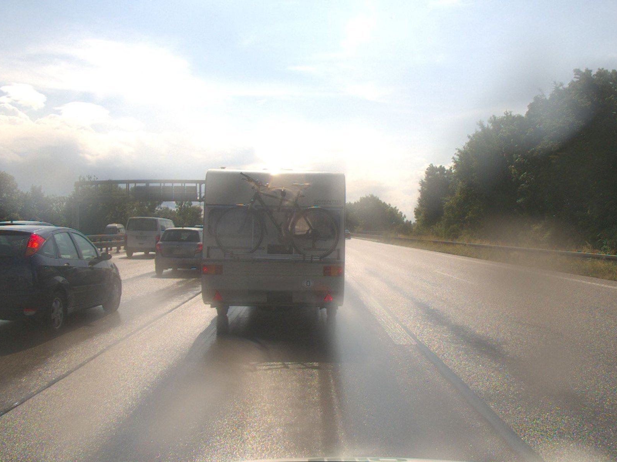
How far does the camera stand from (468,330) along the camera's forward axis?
31.7 feet

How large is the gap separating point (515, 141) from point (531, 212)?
6003 millimetres

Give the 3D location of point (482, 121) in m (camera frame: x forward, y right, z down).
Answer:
(47.91, 13.50, -8.13)

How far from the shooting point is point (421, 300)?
14038 mm

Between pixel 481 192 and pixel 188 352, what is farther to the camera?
pixel 481 192

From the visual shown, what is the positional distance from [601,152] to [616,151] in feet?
1.92

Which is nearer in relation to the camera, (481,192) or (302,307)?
(302,307)

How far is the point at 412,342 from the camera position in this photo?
334 inches

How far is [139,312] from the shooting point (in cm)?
1137

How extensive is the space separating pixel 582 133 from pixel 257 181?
2393 centimetres

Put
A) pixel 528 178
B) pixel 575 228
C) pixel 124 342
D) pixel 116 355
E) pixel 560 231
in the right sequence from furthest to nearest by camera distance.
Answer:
pixel 528 178 → pixel 560 231 → pixel 575 228 → pixel 124 342 → pixel 116 355

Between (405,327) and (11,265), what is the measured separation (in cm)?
570

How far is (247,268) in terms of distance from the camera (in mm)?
9133

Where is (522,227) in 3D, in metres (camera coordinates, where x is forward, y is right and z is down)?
(40.56, 14.04, -0.21)

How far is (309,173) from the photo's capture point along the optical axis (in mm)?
10107

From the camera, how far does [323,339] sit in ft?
29.8

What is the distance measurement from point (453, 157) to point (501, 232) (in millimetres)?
9188

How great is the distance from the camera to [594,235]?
2932cm

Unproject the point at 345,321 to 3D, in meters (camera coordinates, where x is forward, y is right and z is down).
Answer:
(9.11, 0.54, 1.27)

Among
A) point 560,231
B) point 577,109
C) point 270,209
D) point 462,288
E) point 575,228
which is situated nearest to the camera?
point 270,209

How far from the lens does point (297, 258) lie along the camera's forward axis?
345 inches

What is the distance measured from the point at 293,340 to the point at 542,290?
10.1 m

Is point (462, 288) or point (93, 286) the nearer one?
point (93, 286)
